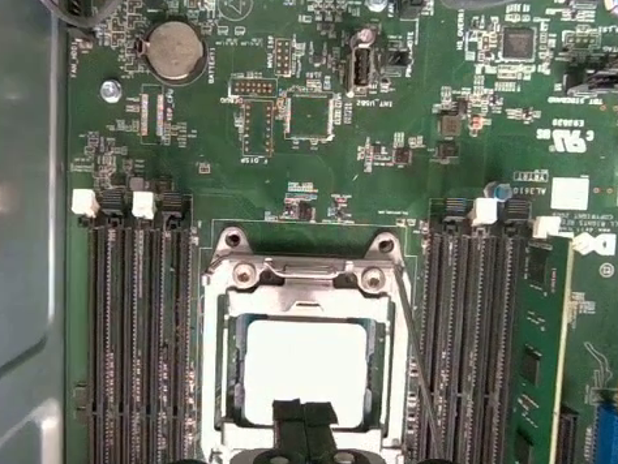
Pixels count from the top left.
Estimate the distance from the camera to the cpu at <301, 360>. Measure in centimetres.

18.7 centimeters

I want to know how far the spot at pixel <307, 37> is from the cpu at <301, 360>. Measure in centimetres.

11.7 centimeters

Distance of the spot at pixel <307, 37> from the lens, in centimetres?

18.6 centimeters

Say how far the spot at pixel <440, 61> is from the spot at pixel <200, 293>. Measure in centimetres.

12.2 centimeters

